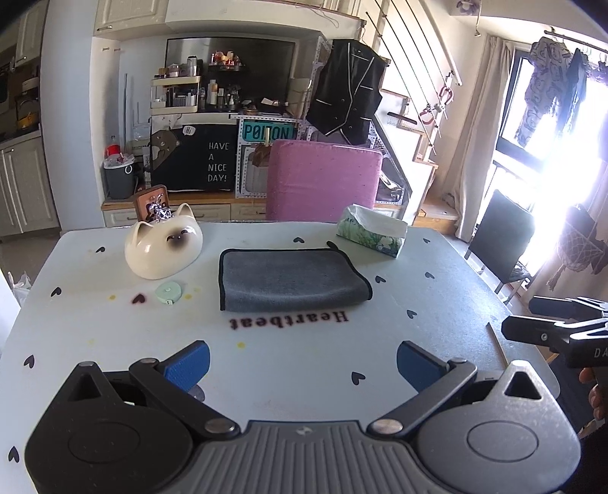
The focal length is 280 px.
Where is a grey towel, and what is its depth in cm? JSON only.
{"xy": [288, 279], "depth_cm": 57.9}
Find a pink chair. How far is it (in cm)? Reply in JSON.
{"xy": [323, 184], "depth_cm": 173.2}
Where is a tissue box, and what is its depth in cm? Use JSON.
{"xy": [372, 230], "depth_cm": 69.1}
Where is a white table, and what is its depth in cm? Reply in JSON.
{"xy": [304, 349], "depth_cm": 46.4}
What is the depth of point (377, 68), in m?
1.422
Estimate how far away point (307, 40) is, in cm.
145.8
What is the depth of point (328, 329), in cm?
50.6
